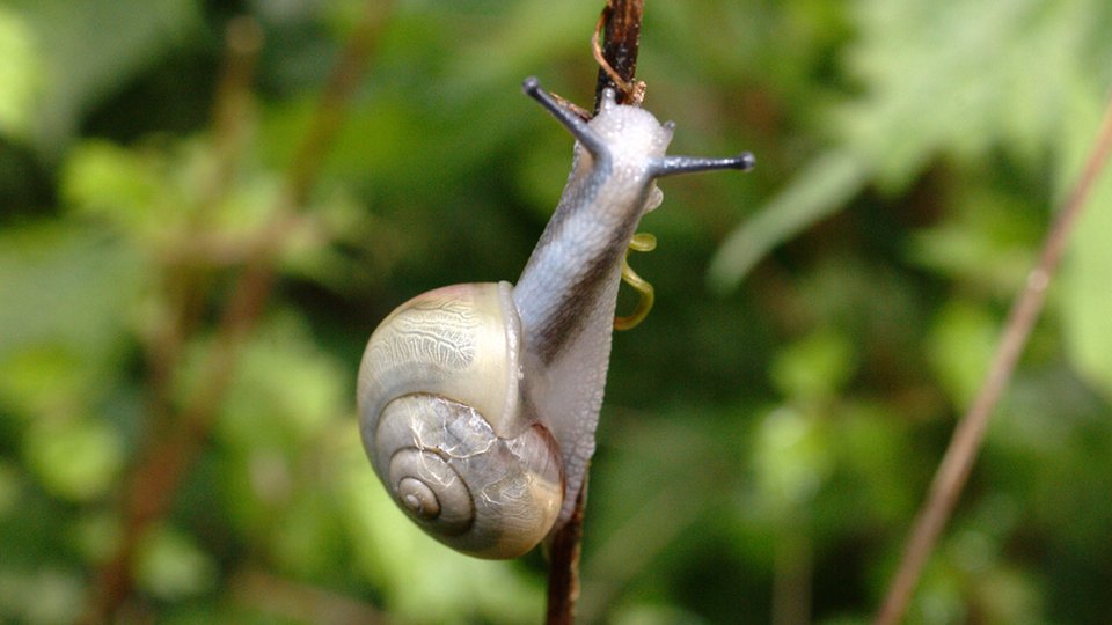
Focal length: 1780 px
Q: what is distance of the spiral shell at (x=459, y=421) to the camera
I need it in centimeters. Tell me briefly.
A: The camera is separated from the spiral shell at (x=459, y=421) by 12.8 centimetres.
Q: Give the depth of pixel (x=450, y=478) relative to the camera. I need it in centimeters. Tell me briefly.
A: Pixel (x=450, y=478) is at a depth of 12.6 centimetres.
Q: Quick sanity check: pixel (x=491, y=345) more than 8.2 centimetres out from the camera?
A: yes
